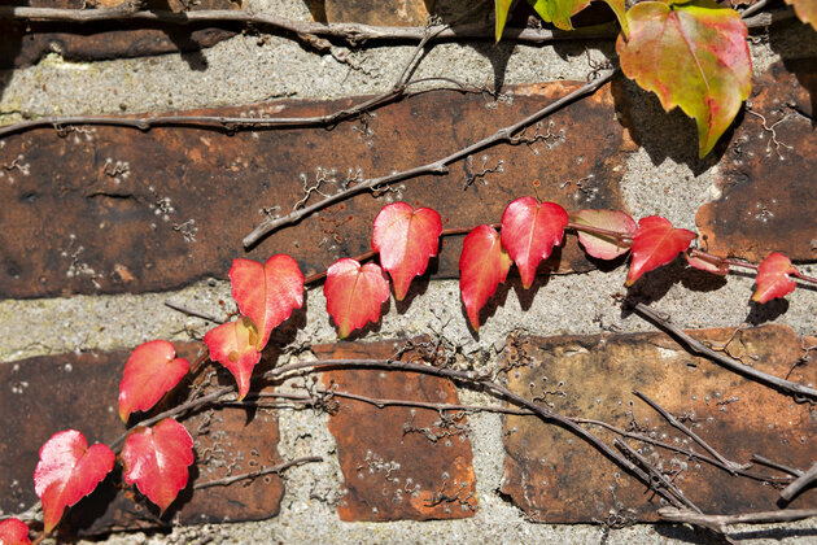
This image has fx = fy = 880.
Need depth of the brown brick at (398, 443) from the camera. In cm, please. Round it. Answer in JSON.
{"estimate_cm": 34}
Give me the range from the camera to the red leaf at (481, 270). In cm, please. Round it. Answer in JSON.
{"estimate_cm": 33}
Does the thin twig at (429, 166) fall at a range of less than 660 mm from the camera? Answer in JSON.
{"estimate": true}
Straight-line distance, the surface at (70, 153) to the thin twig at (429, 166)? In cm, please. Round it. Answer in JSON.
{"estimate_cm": 14}
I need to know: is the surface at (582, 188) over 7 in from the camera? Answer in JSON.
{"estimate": true}
